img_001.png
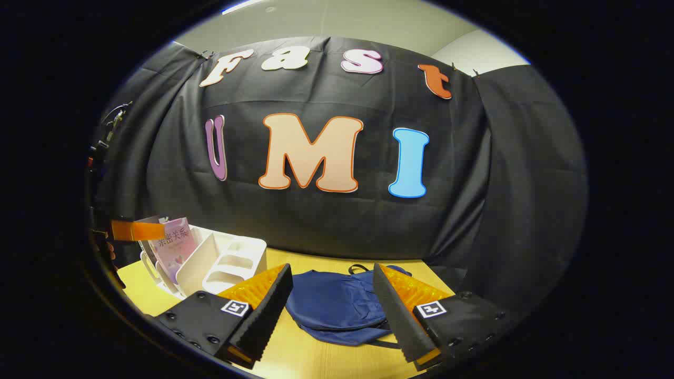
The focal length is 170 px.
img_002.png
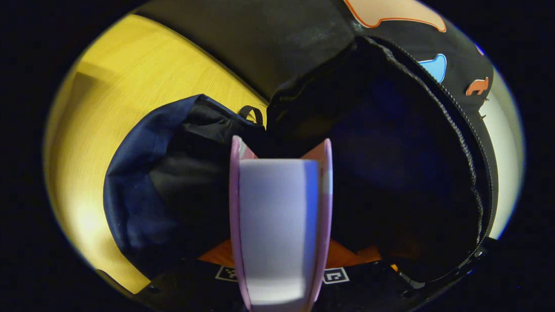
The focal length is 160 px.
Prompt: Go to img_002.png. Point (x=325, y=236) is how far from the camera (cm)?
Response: The range from the camera to point (x=325, y=236) is 5.4 centimetres.

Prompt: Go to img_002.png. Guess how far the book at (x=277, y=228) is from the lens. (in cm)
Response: By my estimate, the book at (x=277, y=228) is 5.6 centimetres from the camera.

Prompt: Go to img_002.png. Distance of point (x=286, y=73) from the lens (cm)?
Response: The camera sees point (x=286, y=73) at a depth of 35.3 centimetres.

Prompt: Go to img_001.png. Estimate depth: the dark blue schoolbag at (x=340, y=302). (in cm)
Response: From the lens, the dark blue schoolbag at (x=340, y=302) is about 35.5 centimetres away.

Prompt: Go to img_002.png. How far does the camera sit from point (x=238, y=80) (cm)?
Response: The depth of point (x=238, y=80) is 38.8 centimetres.

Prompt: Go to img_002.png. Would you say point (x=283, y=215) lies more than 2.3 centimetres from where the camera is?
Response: yes

